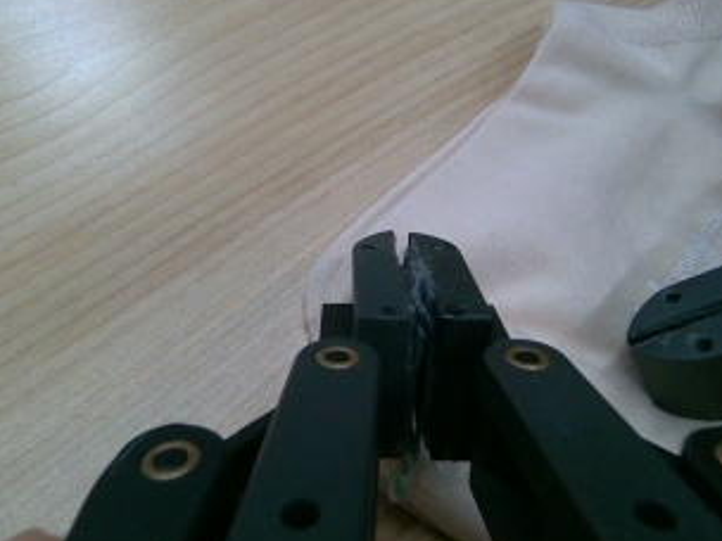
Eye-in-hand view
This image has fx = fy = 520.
Of the point at (x=317, y=466) and the sock near (x=609, y=186), the one in front from the camera's view is the point at (x=317, y=466).
Of the point at (x=663, y=141) and the point at (x=628, y=259), the one in front from the camera's view is the point at (x=628, y=259).
Of the point at (x=640, y=283) and the point at (x=694, y=392), the one in front from the camera's view is the point at (x=694, y=392).
Of the point at (x=112, y=271) and the point at (x=599, y=58), the one in front from the camera's view is the point at (x=112, y=271).
